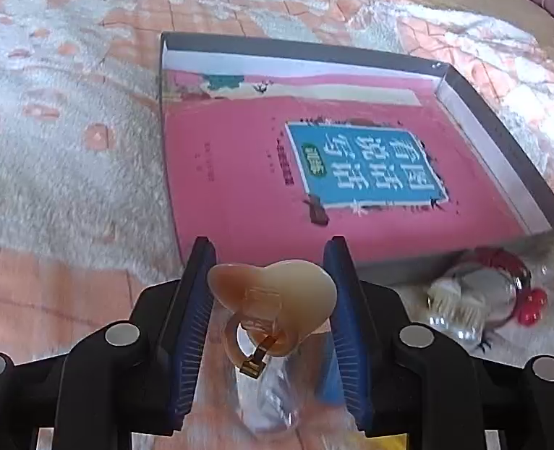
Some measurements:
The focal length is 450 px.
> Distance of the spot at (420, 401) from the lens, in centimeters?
6.5 cm.
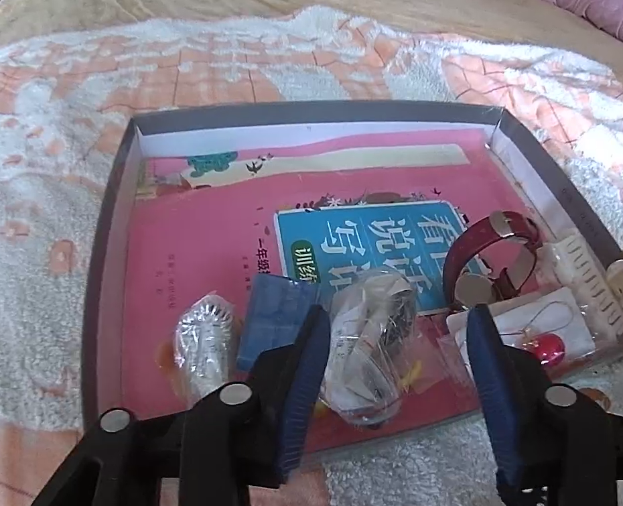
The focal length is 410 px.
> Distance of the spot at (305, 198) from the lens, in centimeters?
26.7 cm.
